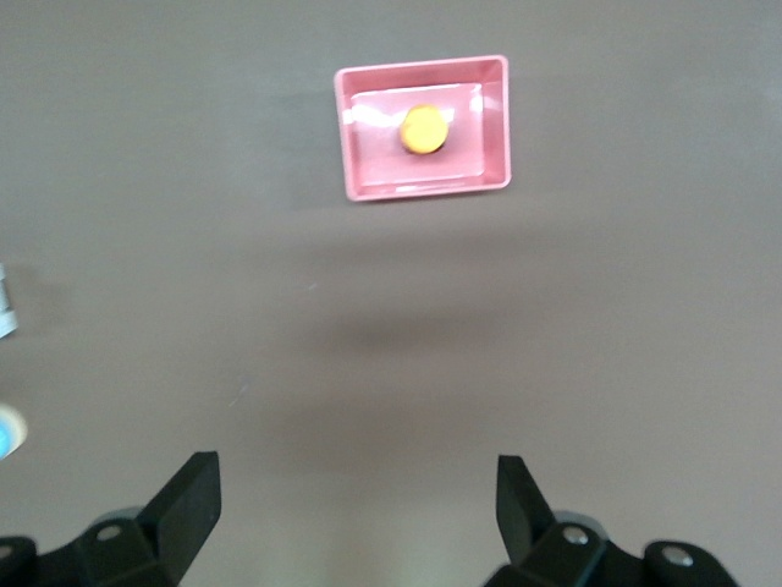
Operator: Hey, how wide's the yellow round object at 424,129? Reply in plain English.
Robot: Close to 40 mm.
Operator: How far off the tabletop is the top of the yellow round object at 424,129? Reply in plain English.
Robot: It reaches 82 mm.
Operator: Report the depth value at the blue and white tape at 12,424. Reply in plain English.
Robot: It's 530 mm away.
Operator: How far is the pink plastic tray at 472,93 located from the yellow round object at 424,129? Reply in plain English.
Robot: The distance is about 103 mm.
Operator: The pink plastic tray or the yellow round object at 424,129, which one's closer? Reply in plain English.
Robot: The yellow round object is closer to the camera.
